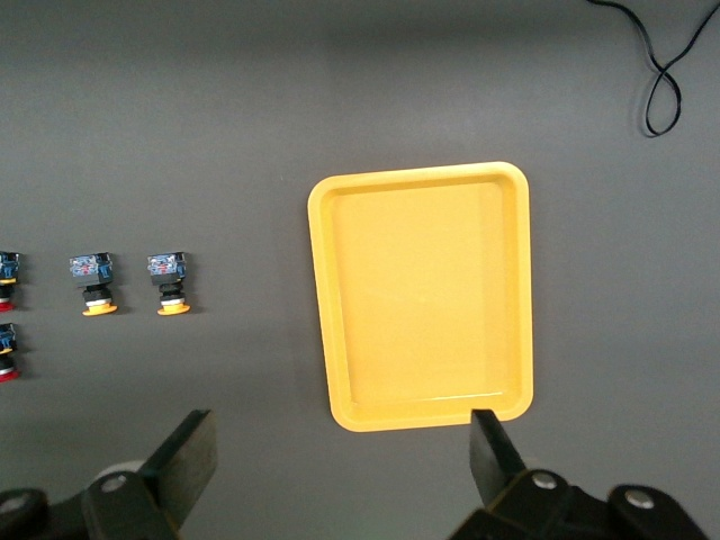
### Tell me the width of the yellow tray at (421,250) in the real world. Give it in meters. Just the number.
0.264

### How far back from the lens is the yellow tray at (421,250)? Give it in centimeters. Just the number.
56.0

